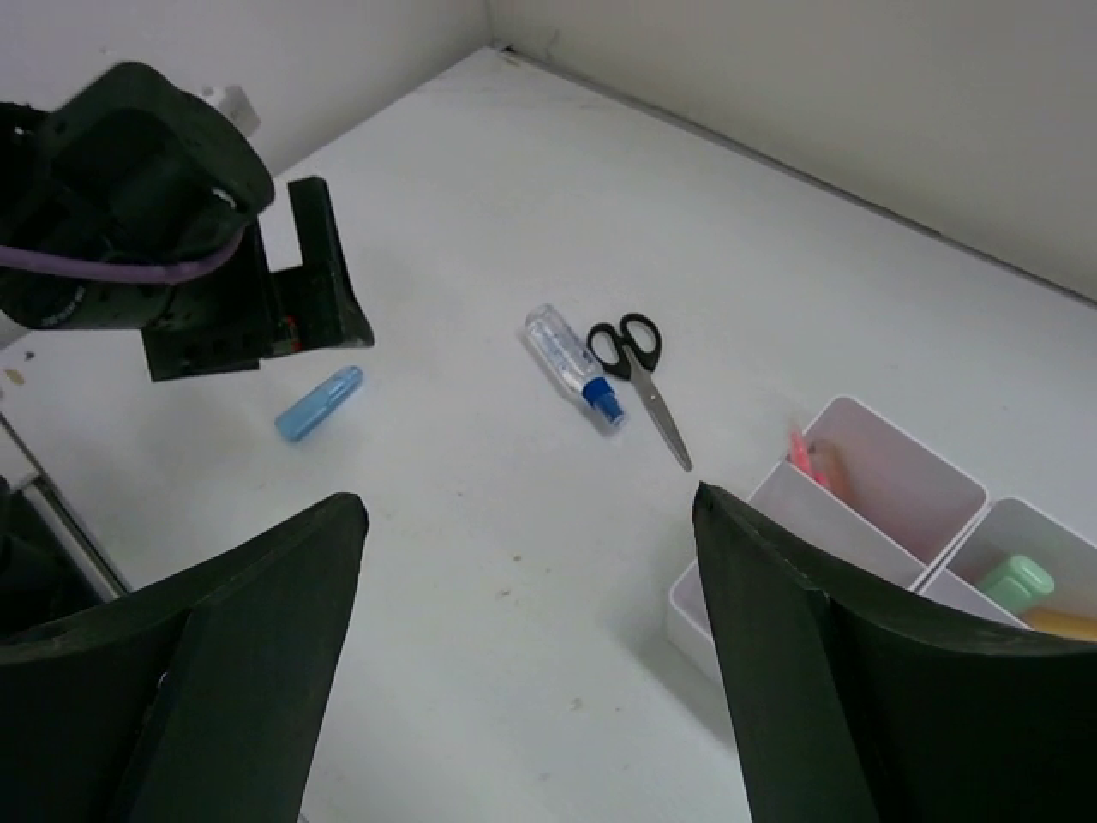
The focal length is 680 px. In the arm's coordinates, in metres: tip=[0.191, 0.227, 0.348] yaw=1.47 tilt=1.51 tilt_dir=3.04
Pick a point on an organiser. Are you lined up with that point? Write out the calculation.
Organiser: pixel (909, 518)
Spot straight below the gripper: (586, 767)
Error right in the image ≈ 0.201 m
Error up in the image ≈ 0.117 m
Image right, in the arm's axes = (cos(yaw), sin(yaw)) = (cos(1.47), sin(1.47)) = (0.101, 0.995)
Image up, in the arm's axes = (-sin(yaw), cos(yaw)) = (-0.995, 0.101)
Move = error right × image right + error up × image up = 0.201 × (0.101, 0.995) + 0.117 × (-0.995, 0.101) = (-0.096, 0.212) m
Goal = tip + move = (0.191, 0.227) + (-0.096, 0.212) = (0.095, 0.439) m
Distance to move = √((-0.096)² + 0.212²) = 0.233 m
Lined up (within 0.02 m)? 0.233 ≥ 0.02, so no
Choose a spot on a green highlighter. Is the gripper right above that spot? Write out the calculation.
Green highlighter: pixel (1019, 583)
Spot straight below the gripper: (586, 767)
Error right in the image ≈ 0.225 m
Error up in the image ≈ 0.059 m
Image right, in the arm's axes = (cos(yaw), sin(yaw)) = (cos(1.47), sin(1.47)) = (0.101, 0.995)
Image up, in the arm's axes = (-sin(yaw), cos(yaw)) = (-0.995, 0.101)
Move = error right × image right + error up × image up = 0.225 × (0.101, 0.995) + 0.059 × (-0.995, 0.101) = (-0.036, 0.230) m
Goal = tip + move = (0.191, 0.227) + (-0.036, 0.230) = (0.155, 0.457) m
Distance to move = √((-0.036)² + 0.230²) = 0.233 m
Lined up (within 0.02 m)? 0.233 ≥ 0.02, so no
